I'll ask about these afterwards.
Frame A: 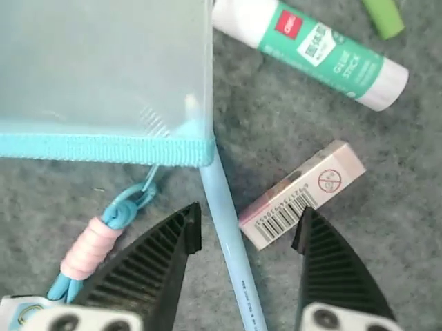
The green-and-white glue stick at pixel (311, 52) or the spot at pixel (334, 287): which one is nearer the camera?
spot at pixel (334, 287)

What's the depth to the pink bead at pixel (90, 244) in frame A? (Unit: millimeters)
144

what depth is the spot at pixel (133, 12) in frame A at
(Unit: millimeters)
138

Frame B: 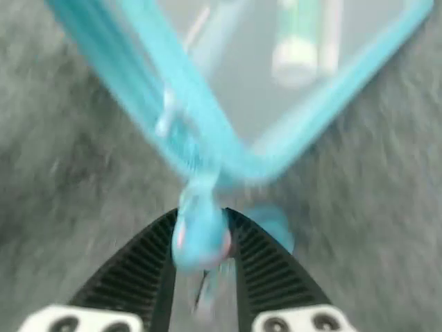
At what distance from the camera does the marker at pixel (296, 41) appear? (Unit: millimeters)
200

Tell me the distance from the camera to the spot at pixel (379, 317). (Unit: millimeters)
207

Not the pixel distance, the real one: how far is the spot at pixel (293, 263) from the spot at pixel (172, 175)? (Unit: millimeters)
113

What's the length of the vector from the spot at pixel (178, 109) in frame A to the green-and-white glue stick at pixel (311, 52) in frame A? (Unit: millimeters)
63

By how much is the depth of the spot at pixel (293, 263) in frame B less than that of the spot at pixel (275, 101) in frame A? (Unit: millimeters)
49

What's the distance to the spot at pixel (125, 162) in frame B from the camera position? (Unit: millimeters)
192

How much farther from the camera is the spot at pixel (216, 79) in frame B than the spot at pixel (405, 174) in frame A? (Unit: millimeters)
43

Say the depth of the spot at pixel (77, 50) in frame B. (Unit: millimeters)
190

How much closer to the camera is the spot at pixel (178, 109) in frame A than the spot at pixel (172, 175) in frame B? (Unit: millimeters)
51

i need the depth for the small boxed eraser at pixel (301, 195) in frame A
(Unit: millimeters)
137

